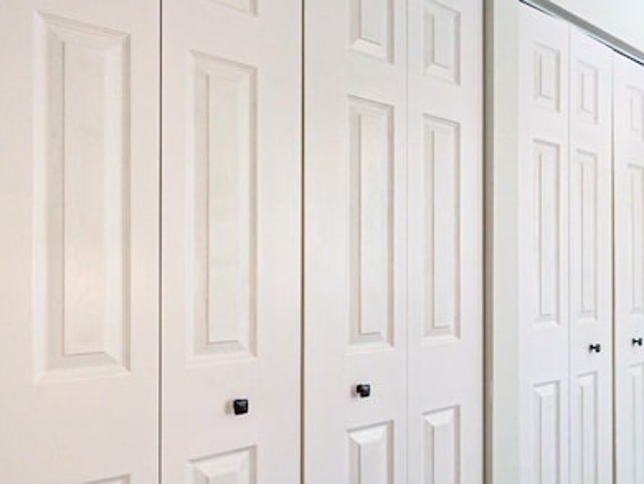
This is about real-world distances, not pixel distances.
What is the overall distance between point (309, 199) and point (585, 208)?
1262 mm

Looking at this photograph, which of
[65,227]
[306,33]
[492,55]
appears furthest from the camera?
[492,55]

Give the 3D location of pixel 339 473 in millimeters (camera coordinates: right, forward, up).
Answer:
(39, 1182, -567)

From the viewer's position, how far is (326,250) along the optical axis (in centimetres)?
119

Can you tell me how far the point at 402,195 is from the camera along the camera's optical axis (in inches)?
53.4

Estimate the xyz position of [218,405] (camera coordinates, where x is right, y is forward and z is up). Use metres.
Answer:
(-0.22, 1.01, -0.35)

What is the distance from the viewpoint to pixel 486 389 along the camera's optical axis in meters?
1.51

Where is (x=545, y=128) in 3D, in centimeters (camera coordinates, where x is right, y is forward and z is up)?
(75, 181, 38)

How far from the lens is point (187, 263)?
3.25ft

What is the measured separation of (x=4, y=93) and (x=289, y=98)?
0.58 m

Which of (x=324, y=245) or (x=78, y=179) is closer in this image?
(x=78, y=179)

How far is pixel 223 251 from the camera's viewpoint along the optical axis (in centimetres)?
104

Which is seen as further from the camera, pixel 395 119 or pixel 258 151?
pixel 395 119

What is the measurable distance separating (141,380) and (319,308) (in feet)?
1.45

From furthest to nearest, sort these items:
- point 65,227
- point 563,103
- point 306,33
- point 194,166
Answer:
point 563,103
point 306,33
point 194,166
point 65,227

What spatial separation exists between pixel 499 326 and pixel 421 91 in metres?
0.72

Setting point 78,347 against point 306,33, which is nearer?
point 78,347

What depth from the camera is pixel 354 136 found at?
1282 millimetres

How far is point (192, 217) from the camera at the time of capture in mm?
1003

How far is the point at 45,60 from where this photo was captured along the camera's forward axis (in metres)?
0.86

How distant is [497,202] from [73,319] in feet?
4.03

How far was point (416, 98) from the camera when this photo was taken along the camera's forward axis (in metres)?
1.41

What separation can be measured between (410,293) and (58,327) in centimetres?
88
